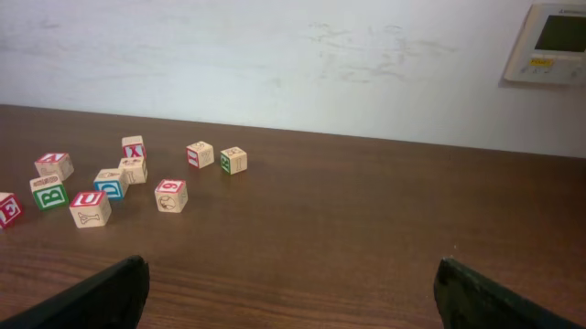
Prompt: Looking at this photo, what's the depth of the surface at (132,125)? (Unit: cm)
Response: Roughly 60.6 centimetres from the viewpoint.

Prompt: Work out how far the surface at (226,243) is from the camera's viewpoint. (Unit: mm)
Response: Depth: 337 millimetres.

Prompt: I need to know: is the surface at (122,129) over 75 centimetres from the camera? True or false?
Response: false

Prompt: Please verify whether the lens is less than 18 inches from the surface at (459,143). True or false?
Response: false

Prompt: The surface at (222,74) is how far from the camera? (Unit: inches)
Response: Approximately 23.5 inches.

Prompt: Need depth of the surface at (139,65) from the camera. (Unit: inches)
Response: Around 23.7 inches.

